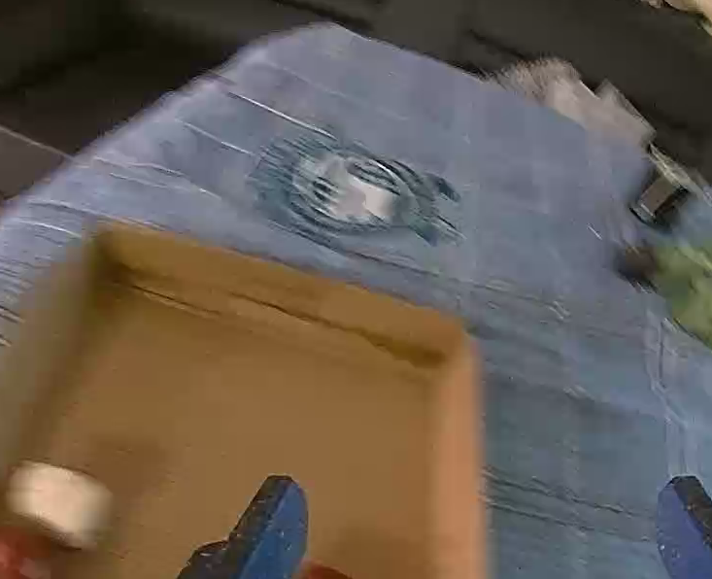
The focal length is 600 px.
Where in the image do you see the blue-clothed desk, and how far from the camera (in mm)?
(584,411), 325 mm

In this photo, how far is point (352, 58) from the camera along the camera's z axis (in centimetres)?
60.9

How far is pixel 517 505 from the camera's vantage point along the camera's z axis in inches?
10.70

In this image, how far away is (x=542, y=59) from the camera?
4.011ft

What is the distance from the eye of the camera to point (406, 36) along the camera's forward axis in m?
1.27

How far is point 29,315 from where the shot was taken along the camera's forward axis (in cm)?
24.1

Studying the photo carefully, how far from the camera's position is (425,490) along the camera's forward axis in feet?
0.87

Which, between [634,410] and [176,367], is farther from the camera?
[634,410]

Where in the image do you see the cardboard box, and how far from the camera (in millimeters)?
[457, 450], 259 millimeters

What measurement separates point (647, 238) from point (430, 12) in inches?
36.85

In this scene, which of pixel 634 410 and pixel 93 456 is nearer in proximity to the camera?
pixel 93 456

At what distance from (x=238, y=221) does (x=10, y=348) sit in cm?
17.9

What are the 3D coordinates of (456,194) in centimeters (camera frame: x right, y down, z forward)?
(7.8, -7.6, 47.0)

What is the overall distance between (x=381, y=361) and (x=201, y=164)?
0.20 m

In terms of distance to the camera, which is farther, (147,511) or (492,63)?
(492,63)

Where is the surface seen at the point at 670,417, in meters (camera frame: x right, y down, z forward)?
(0.198, 0.081, 0.336)

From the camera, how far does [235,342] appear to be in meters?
0.30

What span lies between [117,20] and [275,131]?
1168mm

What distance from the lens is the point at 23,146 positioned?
1.01 metres
